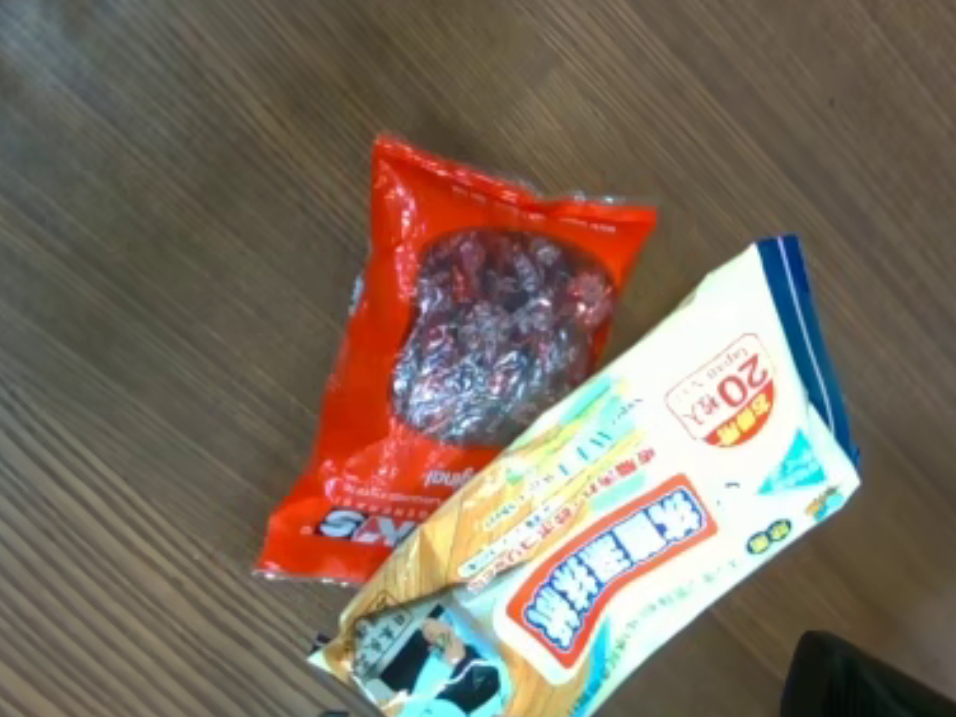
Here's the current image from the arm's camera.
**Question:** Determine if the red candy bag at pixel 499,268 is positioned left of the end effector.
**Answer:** No

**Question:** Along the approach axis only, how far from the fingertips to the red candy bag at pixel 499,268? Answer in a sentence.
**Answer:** The fingertips would draw level with the red candy bag at pixel 499,268 after a forward move of 19.5 cm.

